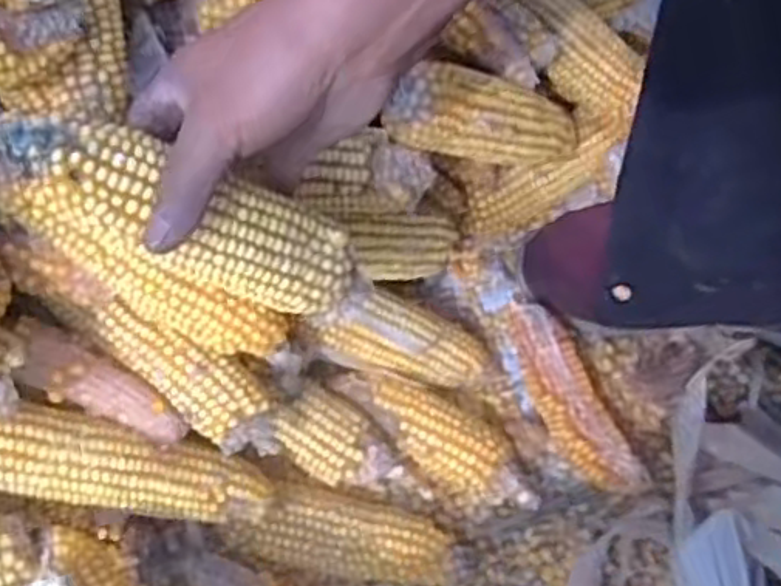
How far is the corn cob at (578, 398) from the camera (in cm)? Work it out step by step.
Edge pixels: (512, 301), (619, 491)
Actual size ≈ 14.8 cm
Apparent size = √((619 - 512)² + (491 - 301)²) = 218 px
Focal length ≈ 950 px
Distance = focal length · actual size / apparent size = 950 · 14.8 / 218 = 64.5 cm
